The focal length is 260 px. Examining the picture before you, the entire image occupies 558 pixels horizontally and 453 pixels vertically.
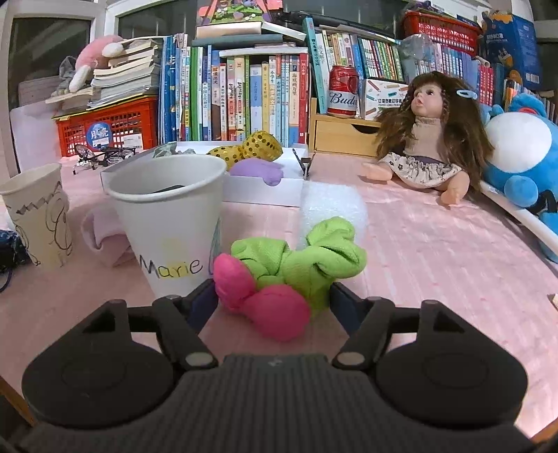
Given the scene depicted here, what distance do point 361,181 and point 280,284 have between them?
12.70 inches

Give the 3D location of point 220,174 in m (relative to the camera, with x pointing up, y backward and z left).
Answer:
(0.026, -0.135, 0.029)

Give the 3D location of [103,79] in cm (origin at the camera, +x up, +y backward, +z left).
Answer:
(36.7, -48.1, 44.4)

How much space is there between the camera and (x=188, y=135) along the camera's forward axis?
0.59 metres

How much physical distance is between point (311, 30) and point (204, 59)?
10.19 inches

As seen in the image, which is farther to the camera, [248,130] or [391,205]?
[248,130]

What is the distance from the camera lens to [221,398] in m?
0.04

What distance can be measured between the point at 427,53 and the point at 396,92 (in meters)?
0.13

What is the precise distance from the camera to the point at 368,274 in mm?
203

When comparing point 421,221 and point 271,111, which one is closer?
point 421,221

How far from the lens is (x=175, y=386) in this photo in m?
0.05

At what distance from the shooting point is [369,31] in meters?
0.48

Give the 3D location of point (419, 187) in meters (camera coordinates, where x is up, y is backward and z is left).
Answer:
(0.056, -0.369, -0.228)

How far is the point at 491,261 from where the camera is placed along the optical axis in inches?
8.27

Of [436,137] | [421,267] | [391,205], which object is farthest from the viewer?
[436,137]

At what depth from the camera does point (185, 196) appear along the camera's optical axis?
12.1 centimetres

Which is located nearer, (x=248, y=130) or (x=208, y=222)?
(x=208, y=222)

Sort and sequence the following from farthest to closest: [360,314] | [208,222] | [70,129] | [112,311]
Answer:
[70,129]
[208,222]
[360,314]
[112,311]

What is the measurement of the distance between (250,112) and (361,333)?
600 millimetres

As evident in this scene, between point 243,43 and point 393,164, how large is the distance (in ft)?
1.39

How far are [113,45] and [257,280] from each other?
0.71 metres

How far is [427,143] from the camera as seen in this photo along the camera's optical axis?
37.5 centimetres

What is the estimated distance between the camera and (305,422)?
0.123ft
